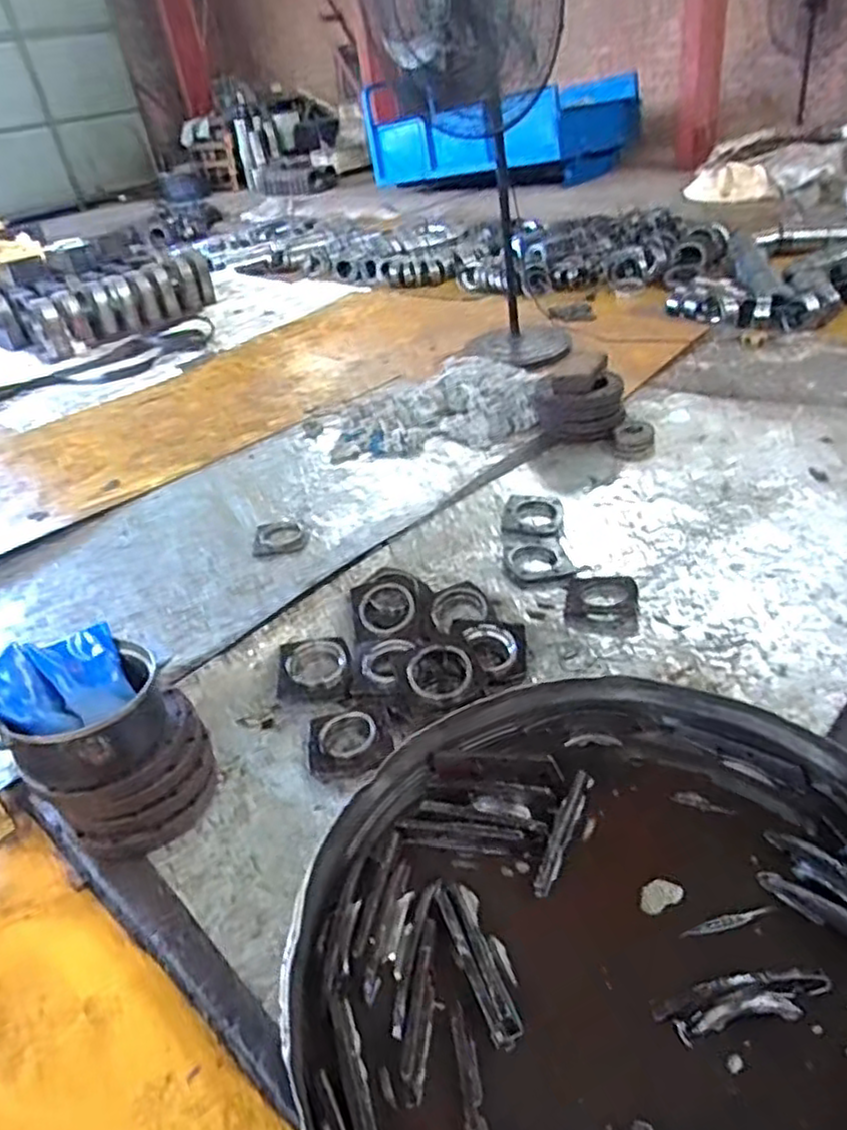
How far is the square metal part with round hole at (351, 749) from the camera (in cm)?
128.9
